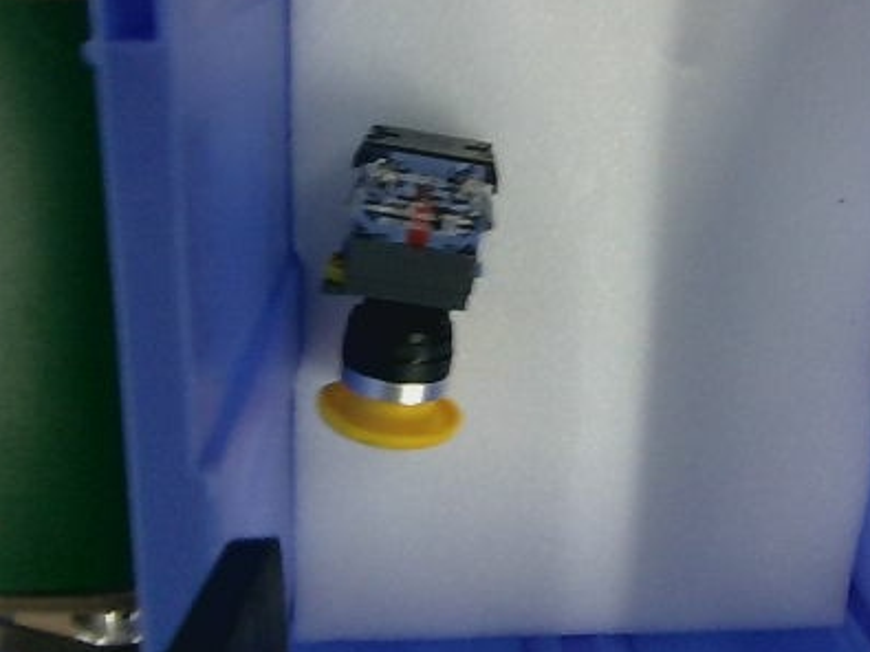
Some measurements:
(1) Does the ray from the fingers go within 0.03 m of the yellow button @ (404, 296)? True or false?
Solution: False.
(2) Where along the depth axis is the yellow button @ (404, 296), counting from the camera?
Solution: 0.255 m.
